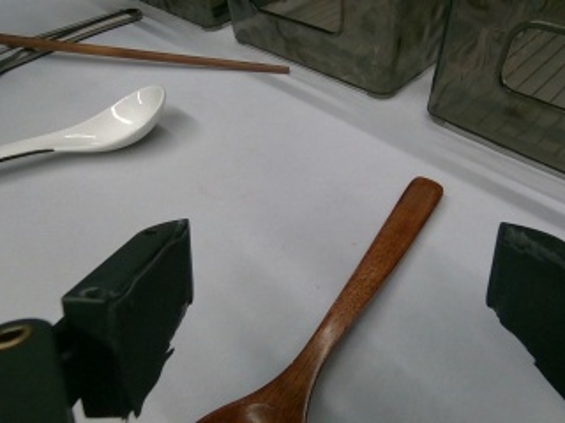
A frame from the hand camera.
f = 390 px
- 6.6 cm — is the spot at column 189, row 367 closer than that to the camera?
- no
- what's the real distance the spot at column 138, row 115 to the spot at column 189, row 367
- roughly 14.5 cm
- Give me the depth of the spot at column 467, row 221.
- roughly 16.4 cm
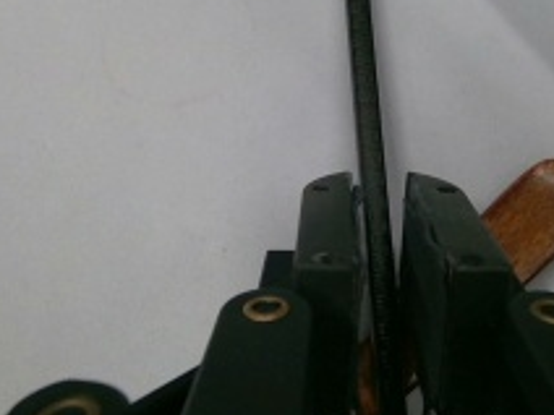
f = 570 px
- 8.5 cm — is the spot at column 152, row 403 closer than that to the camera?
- yes
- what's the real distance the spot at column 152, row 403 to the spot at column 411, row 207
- roughly 4.7 cm
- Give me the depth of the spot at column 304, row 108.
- roughly 13.1 cm
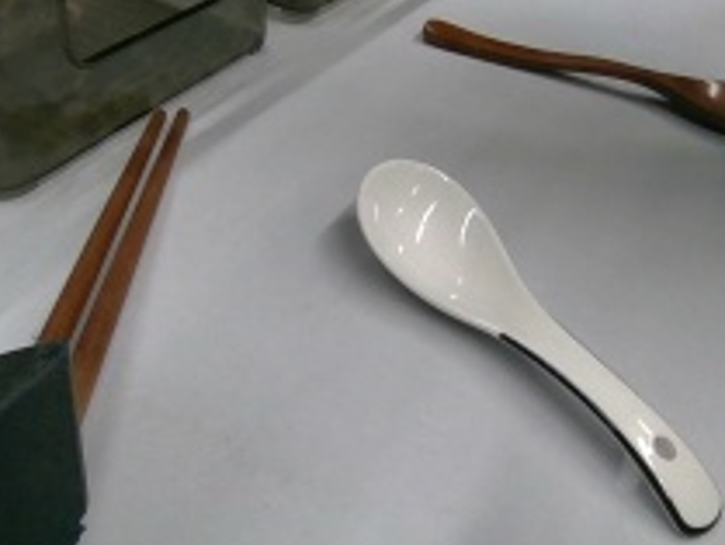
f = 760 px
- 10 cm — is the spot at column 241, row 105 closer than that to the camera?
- no
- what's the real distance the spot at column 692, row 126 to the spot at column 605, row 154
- roughly 5.9 cm
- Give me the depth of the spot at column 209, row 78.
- roughly 30.6 cm
